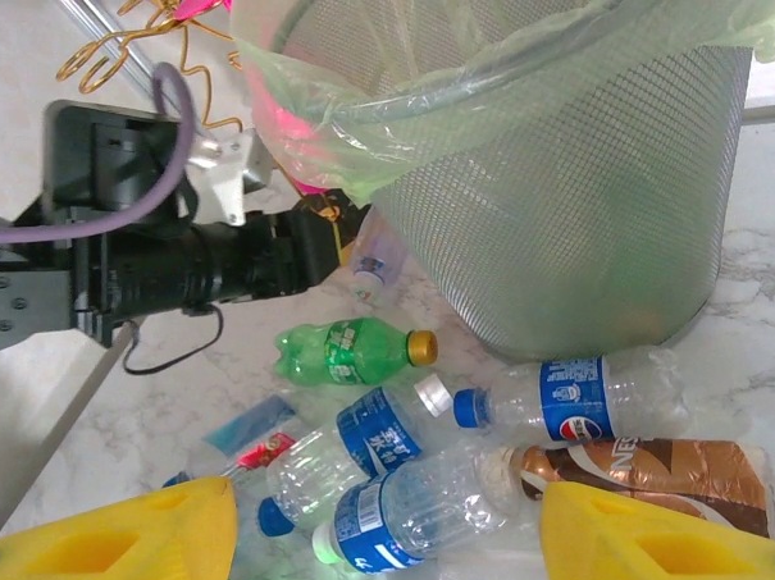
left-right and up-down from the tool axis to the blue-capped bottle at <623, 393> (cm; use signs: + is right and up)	[15.0, -11.0]
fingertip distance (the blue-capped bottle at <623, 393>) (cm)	27.4
